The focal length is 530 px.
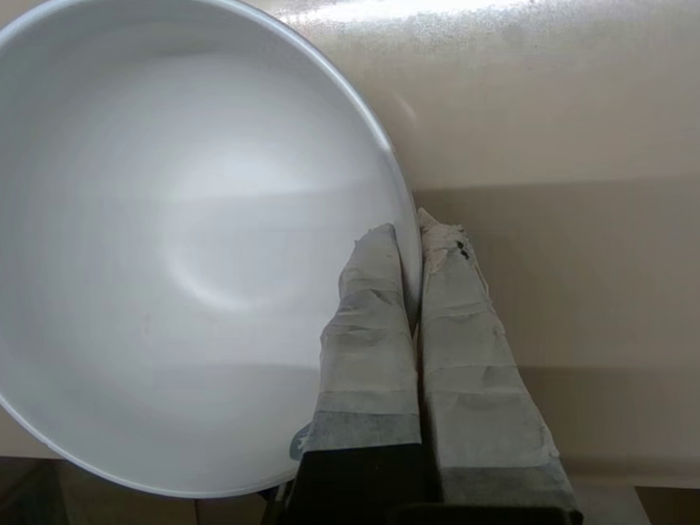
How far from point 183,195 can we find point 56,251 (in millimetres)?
40

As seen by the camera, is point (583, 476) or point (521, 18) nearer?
point (521, 18)

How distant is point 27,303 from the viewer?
150 mm

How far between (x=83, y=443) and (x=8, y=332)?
3.6 centimetres

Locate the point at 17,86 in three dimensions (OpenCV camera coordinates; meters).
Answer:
(-0.080, -0.042, 0.129)

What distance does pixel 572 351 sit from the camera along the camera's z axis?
169 millimetres

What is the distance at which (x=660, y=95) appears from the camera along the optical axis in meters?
0.145

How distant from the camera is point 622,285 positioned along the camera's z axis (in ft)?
0.526

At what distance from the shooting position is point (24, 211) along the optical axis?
0.149 m

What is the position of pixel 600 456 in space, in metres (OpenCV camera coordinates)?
(0.085, 0.066, 0.176)

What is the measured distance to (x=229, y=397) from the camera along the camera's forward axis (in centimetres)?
16.3

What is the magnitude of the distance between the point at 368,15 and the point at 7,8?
4.76 inches

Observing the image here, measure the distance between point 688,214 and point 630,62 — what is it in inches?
1.85

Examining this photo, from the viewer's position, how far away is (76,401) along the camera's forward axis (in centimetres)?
14.8

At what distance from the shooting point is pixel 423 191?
0.166 meters

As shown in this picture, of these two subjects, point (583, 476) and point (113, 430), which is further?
point (583, 476)

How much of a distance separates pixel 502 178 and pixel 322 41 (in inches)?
2.70

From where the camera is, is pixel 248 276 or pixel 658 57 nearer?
pixel 658 57

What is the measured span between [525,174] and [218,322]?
0.108 m

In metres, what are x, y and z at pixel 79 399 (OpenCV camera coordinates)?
(-0.075, 0.038, 0.149)

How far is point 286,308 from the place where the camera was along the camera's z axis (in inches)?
6.81
